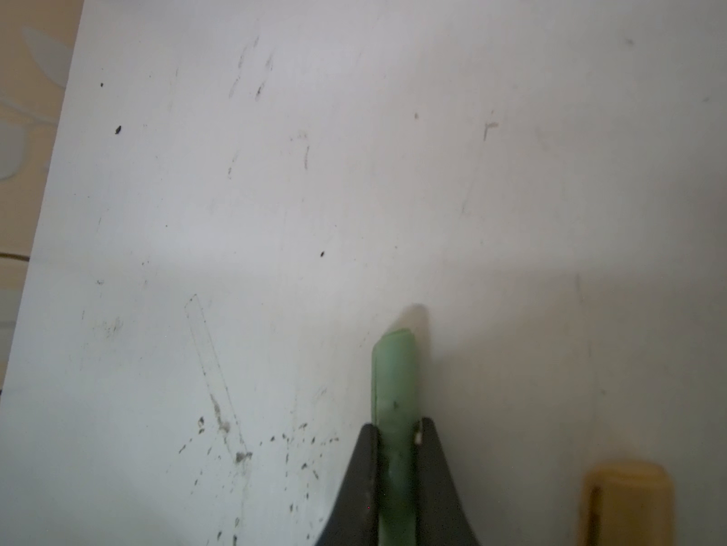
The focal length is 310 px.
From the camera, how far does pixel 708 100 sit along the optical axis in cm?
6.8

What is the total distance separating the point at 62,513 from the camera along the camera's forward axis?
22.0 centimetres

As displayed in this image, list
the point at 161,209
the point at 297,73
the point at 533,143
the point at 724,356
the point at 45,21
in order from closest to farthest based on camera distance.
the point at 724,356, the point at 533,143, the point at 297,73, the point at 161,209, the point at 45,21

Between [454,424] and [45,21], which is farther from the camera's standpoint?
[45,21]

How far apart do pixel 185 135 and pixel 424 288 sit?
187mm

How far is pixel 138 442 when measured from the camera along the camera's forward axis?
7.27 inches

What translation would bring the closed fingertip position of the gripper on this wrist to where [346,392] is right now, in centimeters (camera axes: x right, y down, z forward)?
(-1.6, -0.8, 2.0)

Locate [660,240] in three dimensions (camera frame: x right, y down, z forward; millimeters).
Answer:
(76, -8, 71)

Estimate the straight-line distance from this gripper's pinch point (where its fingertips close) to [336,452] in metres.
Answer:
0.030

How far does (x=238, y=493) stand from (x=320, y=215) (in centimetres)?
11.7

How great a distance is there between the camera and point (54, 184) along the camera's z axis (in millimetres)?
320

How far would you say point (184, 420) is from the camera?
16.5 centimetres

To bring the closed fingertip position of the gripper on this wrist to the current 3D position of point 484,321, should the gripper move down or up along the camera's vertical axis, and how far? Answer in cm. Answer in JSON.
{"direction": "up", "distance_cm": 3.5}

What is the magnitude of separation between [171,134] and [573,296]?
0.806ft

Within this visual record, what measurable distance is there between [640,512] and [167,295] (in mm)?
218

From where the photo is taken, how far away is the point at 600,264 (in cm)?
7.7

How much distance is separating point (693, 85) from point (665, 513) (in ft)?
0.317

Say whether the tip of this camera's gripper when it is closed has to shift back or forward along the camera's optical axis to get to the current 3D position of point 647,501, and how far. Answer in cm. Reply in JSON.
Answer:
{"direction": "back", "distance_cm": 3.4}

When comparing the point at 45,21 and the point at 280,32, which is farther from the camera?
the point at 45,21

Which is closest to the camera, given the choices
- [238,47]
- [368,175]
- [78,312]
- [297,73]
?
[368,175]

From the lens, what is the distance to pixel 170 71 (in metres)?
0.227

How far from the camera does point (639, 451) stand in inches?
2.71

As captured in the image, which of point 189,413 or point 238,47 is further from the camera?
point 238,47

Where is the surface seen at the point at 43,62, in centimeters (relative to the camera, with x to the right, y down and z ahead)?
(-36.1, -22.3, 38.1)

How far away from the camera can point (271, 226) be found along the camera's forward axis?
148 millimetres

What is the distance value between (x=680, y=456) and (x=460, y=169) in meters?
0.091

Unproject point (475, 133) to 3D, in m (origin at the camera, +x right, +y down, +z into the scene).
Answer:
(0.039, -0.044, 0.100)
